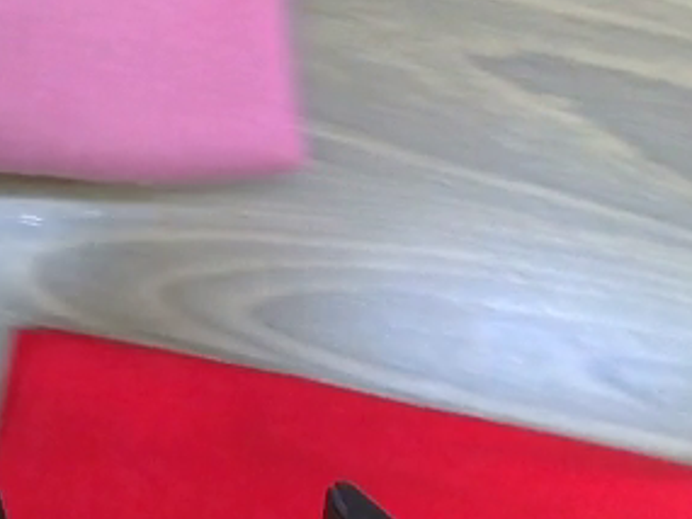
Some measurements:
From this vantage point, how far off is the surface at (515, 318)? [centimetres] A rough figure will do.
Approximately 27 centimetres.

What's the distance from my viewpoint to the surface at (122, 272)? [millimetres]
240 millimetres or so.

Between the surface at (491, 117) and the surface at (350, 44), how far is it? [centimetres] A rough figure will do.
~4 centimetres

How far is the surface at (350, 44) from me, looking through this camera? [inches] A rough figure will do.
Around 10 inches.

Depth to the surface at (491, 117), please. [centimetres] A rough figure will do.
Roughly 27 centimetres from the viewpoint.

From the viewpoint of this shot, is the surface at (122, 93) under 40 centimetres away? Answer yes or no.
Yes.

